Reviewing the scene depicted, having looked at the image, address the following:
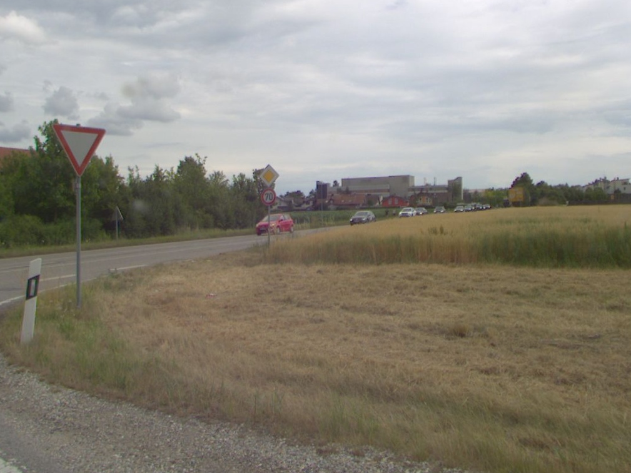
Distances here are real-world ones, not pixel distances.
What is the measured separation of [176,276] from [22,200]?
3515 centimetres

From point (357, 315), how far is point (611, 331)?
334 centimetres

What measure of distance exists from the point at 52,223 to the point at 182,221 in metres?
13.9

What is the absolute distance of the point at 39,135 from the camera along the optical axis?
41.0 meters

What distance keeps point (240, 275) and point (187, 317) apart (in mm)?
4956

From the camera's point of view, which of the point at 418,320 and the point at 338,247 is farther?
the point at 338,247

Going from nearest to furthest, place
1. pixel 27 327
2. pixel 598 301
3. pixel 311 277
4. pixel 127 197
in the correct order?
pixel 27 327
pixel 598 301
pixel 311 277
pixel 127 197

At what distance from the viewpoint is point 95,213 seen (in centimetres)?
4571

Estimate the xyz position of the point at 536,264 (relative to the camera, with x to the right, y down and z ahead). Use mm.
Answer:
(5638, 679, 16120)

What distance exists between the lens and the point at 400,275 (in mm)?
14229

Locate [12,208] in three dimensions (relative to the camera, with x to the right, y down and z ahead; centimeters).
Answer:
(-1920, -171, 3795)

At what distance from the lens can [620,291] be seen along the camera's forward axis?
38.9ft

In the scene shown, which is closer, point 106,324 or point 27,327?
point 27,327

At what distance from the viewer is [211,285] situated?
1218 cm

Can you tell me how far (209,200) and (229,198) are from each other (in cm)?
386

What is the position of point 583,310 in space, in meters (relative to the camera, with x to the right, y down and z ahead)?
(4.23, 1.13, 10.03)

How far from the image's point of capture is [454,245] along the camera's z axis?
667 inches

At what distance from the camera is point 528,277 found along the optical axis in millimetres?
13642

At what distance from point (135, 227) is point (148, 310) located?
3775 centimetres

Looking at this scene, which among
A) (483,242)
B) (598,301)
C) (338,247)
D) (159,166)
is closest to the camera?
(598,301)

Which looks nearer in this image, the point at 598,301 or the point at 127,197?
the point at 598,301

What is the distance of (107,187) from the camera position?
1851 inches

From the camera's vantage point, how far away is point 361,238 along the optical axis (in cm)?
1771
